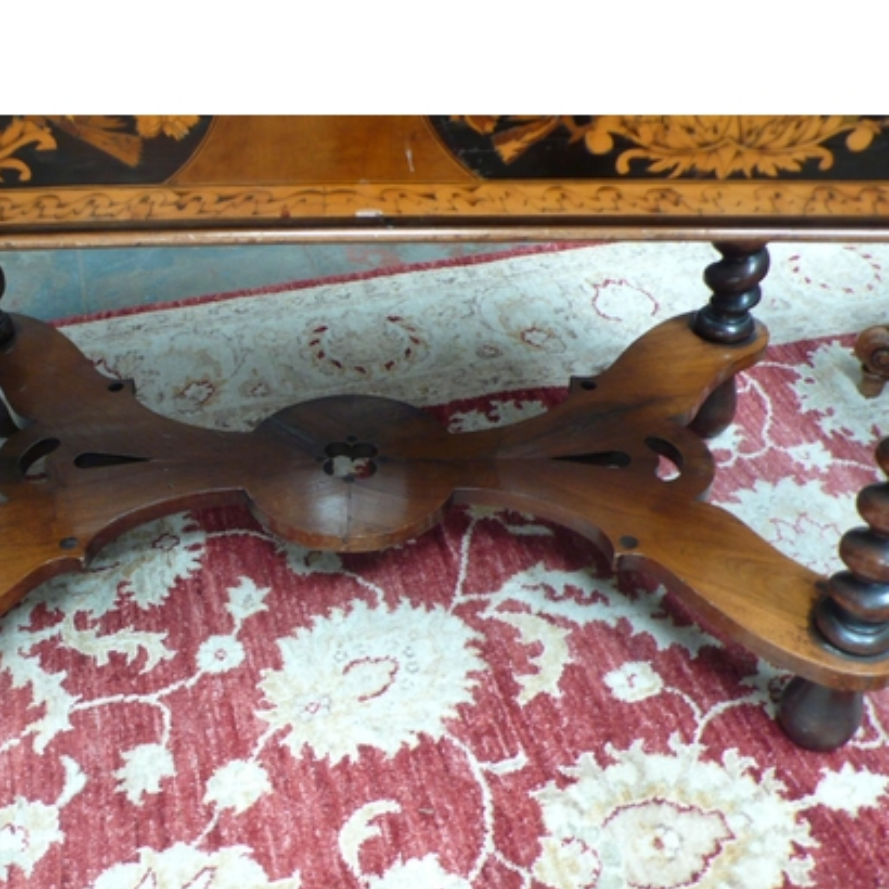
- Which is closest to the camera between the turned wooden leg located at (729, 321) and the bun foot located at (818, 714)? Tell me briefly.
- The bun foot is nearer the lens.
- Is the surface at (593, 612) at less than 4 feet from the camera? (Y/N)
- N
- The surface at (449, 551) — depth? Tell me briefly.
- Roughly 6.0 feet.
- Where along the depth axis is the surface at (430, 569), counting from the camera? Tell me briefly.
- It's about 5.9 feet away.
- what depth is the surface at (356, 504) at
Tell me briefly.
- Its depth is about 5.6 feet.
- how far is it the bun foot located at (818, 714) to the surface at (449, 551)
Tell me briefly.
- I'd say 1.4 feet.
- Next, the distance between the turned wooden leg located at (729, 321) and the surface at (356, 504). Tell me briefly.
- roughly 1.6 feet
